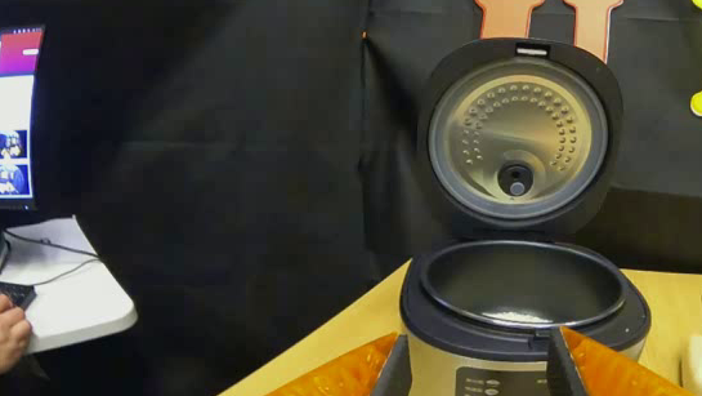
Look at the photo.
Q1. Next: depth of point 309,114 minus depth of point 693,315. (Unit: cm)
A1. 49.3

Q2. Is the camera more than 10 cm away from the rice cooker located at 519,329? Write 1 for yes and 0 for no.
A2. 1

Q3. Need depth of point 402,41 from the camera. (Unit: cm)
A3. 86.0

